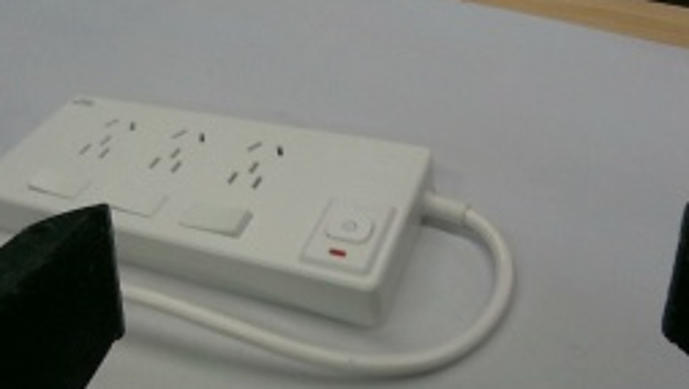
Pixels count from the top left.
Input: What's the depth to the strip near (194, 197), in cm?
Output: 26.3 cm
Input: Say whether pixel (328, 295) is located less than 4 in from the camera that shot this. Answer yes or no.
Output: no
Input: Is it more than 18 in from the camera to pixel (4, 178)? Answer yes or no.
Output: no
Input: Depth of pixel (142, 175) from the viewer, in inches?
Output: 11.0 in
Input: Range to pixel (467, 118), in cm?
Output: 32.7 cm
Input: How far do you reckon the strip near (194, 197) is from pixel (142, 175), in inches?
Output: 1.3 in
